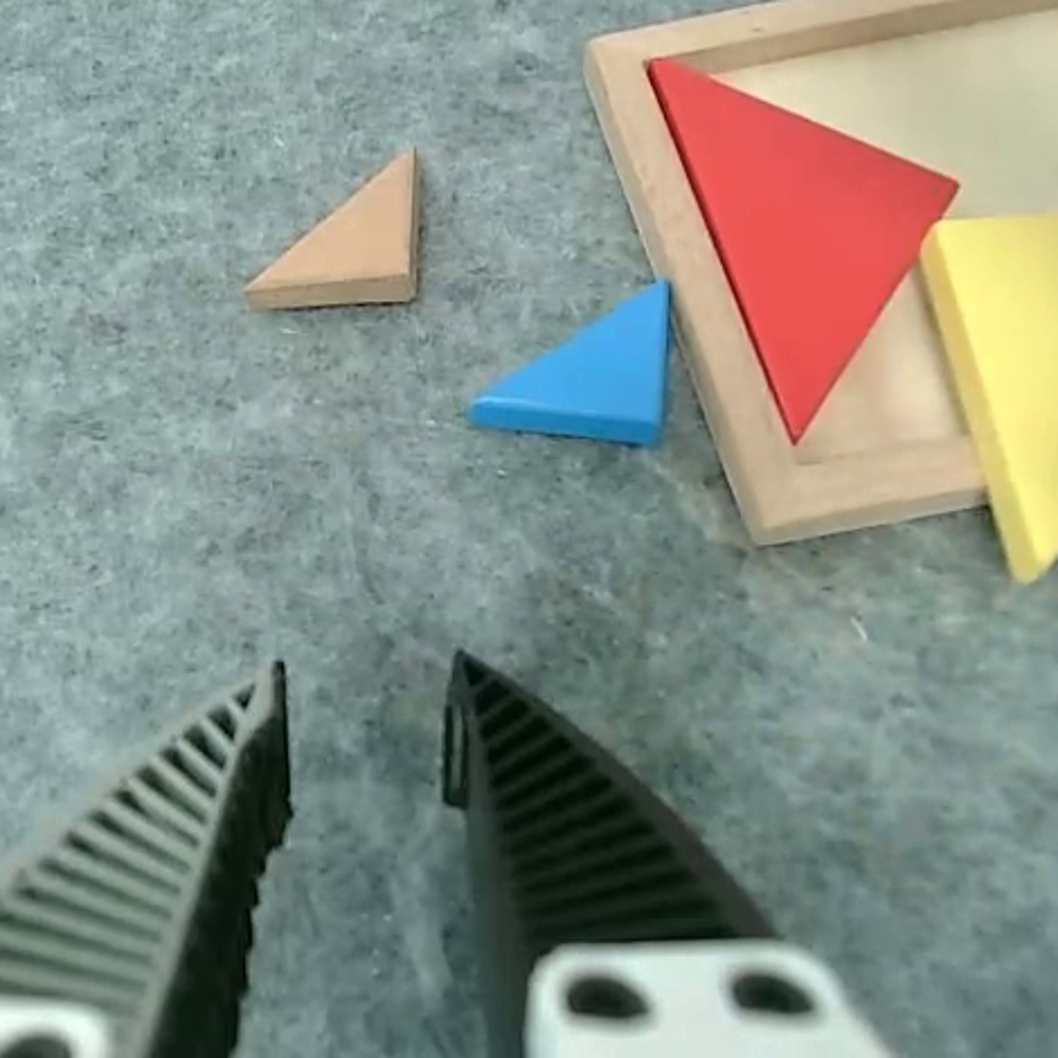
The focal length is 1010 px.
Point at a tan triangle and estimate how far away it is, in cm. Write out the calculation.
Position in the image: (350, 248)
Edges: (326, 218), (398, 302)
Span in the image = √((398 − 326)² + (302 − 218)²) = 111 px
True span ≈ 2.3 cm
Distance from the camera = focal length × true span / span in the image = 1010 × 2.3 / 111 = 20.9 cm
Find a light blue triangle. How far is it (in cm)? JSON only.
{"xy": [593, 377], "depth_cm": 18.8}
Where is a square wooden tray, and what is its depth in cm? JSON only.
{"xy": [870, 476], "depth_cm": 17.8}
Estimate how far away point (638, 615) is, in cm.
17.6
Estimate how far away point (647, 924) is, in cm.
8.6
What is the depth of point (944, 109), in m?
0.216
